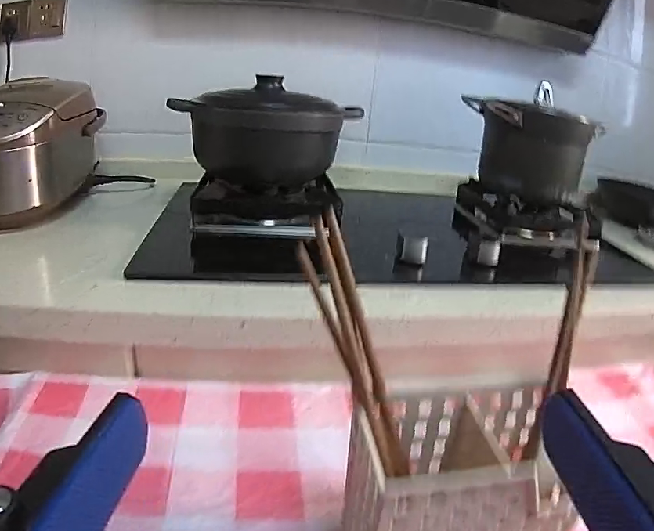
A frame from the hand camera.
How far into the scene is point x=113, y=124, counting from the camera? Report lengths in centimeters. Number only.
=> 92.0
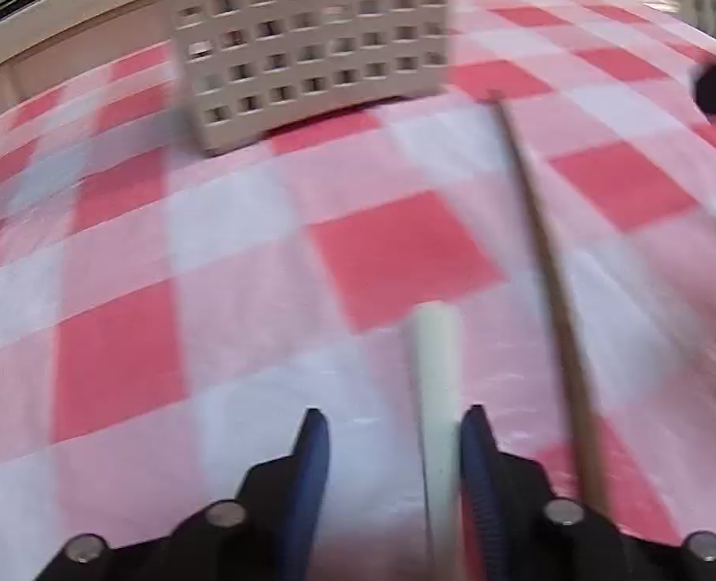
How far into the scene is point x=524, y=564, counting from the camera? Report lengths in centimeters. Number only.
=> 6.3
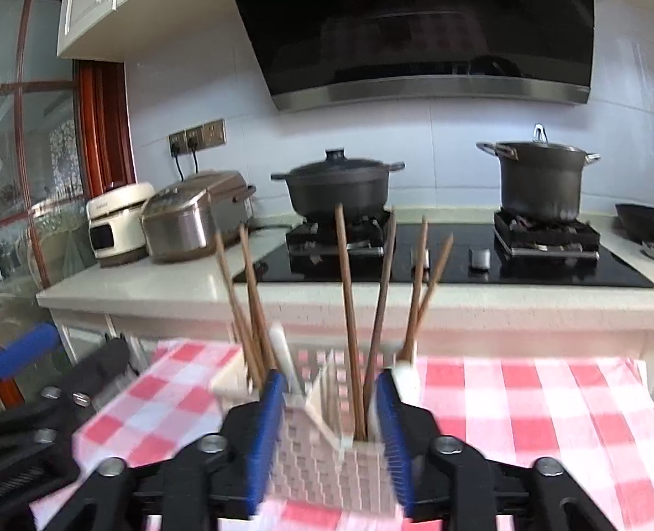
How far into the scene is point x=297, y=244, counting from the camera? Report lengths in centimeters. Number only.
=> 72.6
